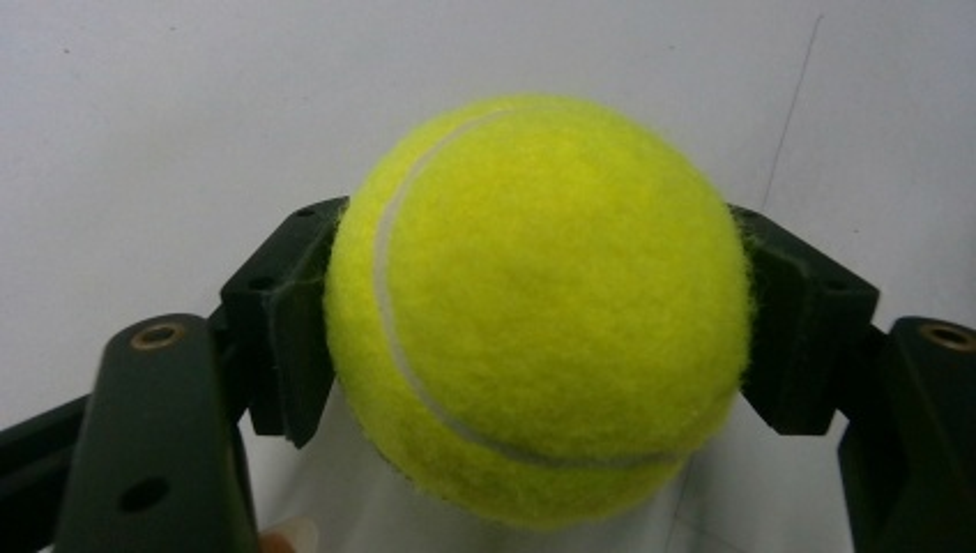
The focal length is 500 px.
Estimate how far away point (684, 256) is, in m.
0.06
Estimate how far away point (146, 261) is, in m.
0.11
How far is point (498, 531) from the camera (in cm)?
9.9
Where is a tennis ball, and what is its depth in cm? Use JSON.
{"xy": [537, 279], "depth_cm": 5.0}
